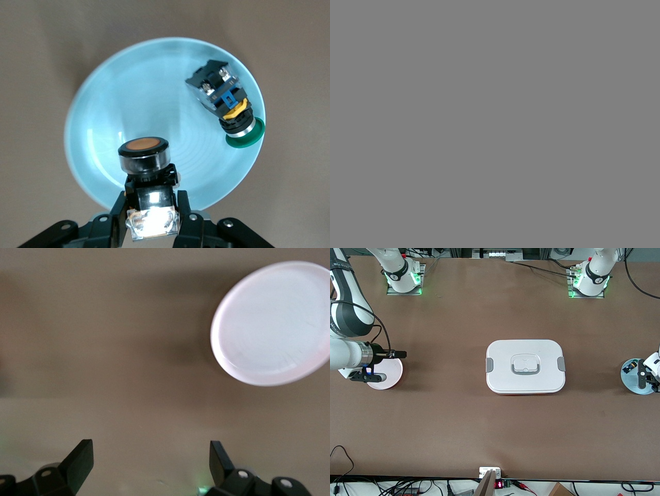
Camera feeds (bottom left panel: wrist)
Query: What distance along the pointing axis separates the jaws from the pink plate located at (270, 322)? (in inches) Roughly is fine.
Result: About 6 in.
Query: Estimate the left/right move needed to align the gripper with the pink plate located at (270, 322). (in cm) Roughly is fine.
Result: Around 17 cm to the right.
